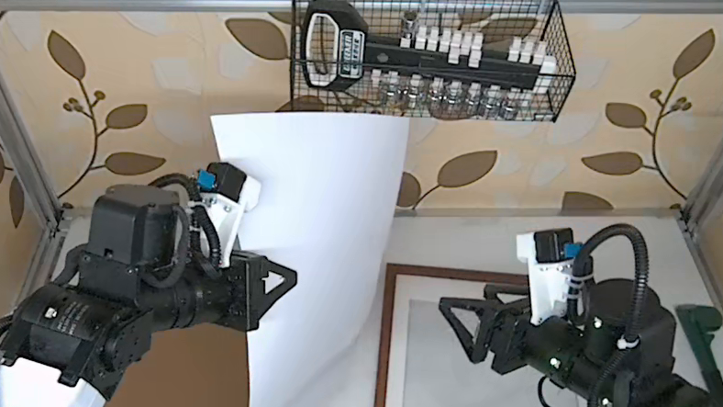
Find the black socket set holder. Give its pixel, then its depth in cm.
(339, 48), 86.2 cm
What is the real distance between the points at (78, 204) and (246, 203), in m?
0.765
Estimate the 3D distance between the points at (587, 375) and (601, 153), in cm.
66.2
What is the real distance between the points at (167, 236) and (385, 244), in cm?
40.6
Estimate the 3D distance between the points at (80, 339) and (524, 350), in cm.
41.6
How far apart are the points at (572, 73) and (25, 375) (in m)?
0.714
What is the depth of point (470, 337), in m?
0.696
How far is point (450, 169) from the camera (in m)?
1.199
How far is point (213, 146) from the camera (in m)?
0.649
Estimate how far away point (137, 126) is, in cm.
112.5
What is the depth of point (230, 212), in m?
0.615
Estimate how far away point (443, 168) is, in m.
1.196
